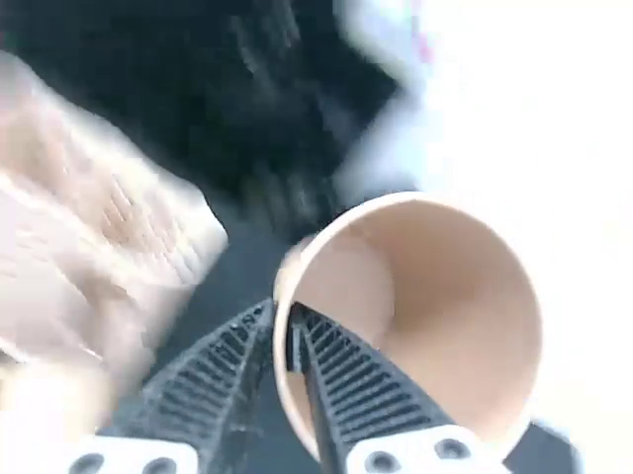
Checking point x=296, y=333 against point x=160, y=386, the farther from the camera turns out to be point x=296, y=333.
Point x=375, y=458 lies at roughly 75 millimetres from the camera.
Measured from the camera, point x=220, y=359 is 100 millimetres away.
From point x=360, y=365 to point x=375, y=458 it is 26 millimetres.
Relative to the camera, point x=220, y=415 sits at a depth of 86 millimetres.
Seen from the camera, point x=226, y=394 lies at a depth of 91 millimetres.
